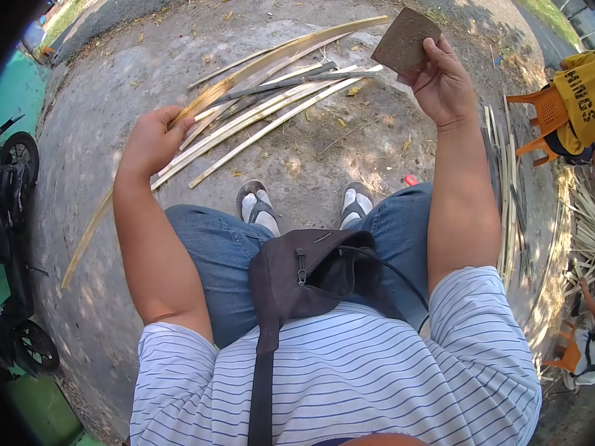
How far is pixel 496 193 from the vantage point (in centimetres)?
68.5

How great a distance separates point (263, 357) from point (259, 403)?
5.2 cm

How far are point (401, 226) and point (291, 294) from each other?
0.665 feet

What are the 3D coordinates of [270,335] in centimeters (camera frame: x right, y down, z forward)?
(-3.1, 11.8, 21.9)

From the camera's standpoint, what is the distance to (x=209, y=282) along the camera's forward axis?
0.32 m

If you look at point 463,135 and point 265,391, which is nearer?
point 265,391

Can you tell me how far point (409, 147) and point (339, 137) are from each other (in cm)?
25.5

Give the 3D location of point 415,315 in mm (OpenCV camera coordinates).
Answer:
(207, 166, 345)

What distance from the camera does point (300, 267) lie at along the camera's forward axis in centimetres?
29.6

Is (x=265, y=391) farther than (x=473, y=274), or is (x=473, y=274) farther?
(x=473, y=274)

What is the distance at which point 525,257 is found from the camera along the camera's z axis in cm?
68.3

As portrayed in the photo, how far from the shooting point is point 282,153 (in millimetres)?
707

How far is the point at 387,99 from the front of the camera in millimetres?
719

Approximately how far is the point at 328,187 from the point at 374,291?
441 millimetres

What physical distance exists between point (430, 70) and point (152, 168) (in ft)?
1.25

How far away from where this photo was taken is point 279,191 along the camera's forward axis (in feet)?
2.31

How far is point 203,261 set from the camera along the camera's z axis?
12.28 inches

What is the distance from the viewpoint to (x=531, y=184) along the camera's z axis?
66.2 cm

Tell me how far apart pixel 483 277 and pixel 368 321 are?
0.543ft

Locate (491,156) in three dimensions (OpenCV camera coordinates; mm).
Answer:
(799, -287, 666)
